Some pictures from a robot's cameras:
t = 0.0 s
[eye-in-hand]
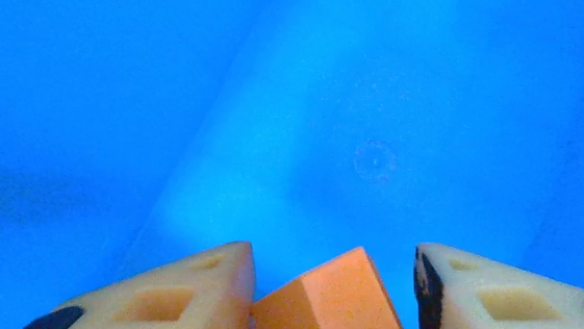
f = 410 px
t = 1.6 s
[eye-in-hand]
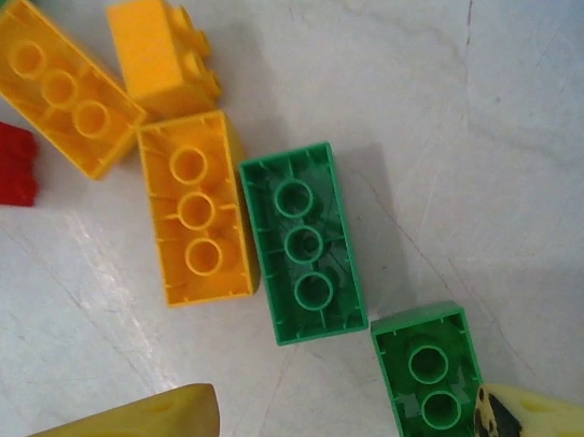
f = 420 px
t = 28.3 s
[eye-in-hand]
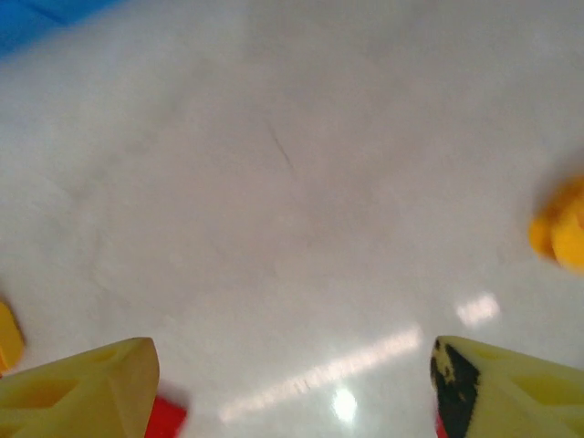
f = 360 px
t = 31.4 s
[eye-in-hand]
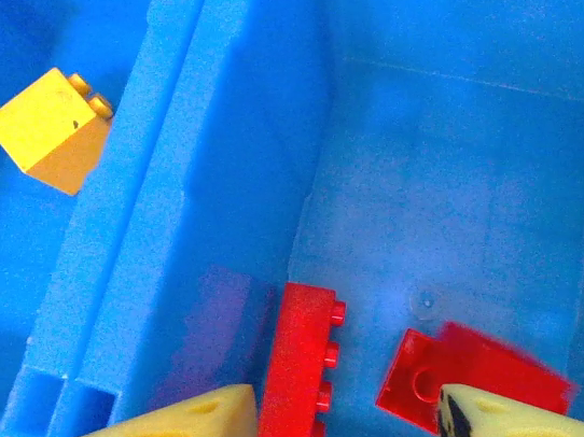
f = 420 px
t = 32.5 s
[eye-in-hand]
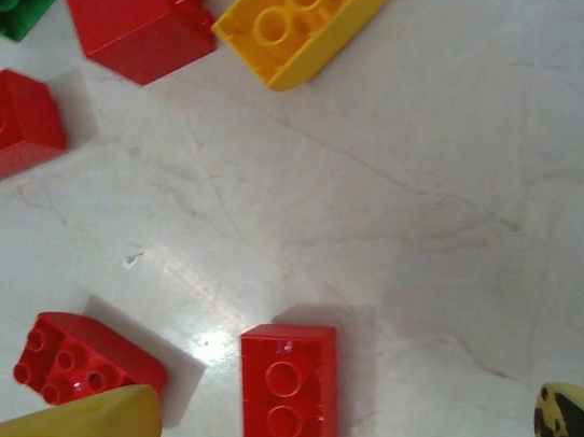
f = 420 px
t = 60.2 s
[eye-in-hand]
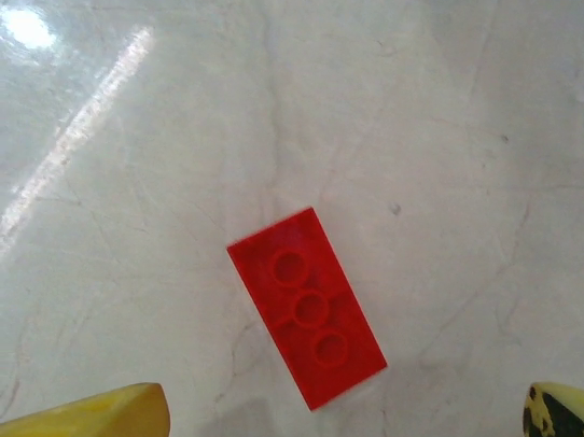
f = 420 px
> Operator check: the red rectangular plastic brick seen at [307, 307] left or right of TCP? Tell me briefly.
Confirmed: left.
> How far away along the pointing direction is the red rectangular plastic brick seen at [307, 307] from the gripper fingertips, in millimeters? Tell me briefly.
About 52 mm.
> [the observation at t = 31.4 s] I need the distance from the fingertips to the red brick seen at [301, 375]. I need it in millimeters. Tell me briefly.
I estimate 64 mm.
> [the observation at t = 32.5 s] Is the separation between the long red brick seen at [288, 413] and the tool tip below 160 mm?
Yep.
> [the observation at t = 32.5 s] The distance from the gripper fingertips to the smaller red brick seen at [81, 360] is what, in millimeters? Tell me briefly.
Looks like 133 mm.
